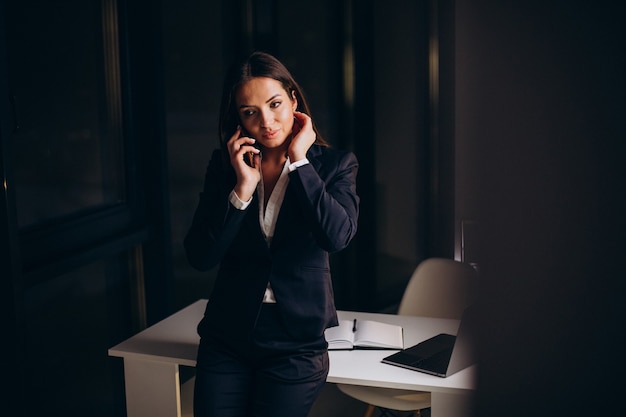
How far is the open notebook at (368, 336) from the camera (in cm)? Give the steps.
Endpoints: (324, 335), (402, 334)
Real size: about 26.3 cm
Size in pixels = sqrt((402 - 324)^2 + (335 - 334)^2) = 78 px
Focal length: about 640 px
Distance = focal length * real size / size in pixels = 640 * 26.3 / 78 = 215.8 cm
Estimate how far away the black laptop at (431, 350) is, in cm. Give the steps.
Endpoints: (381, 362), (471, 308)
Real size: about 32.1 cm
Size in pixels = sqrt((471 - 381)^2 + (362 - 308)^2) = 105 px
Distance = focal length * real size / size in pixels = 640 * 32.1 / 105 = 195.7 cm
